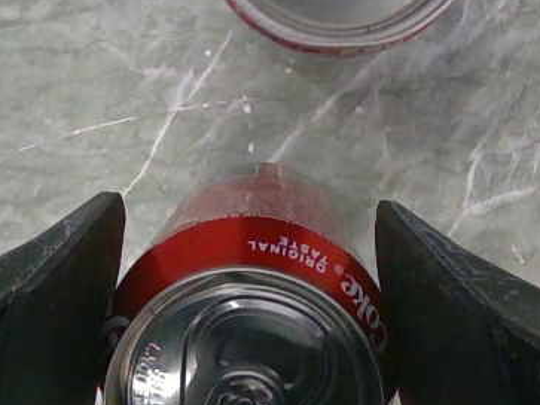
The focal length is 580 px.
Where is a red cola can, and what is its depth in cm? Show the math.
Pixel: (249, 337)
Edge pixels: (106, 329), (389, 329)
Apparent span = 389 - 106 = 283 px
True span ≈ 5.6 cm
Depth = focal length * true span / apparent span = 580 * 5.6 / 283 = 11.5 cm
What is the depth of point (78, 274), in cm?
10.8
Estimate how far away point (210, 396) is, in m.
0.105
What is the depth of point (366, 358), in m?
0.108
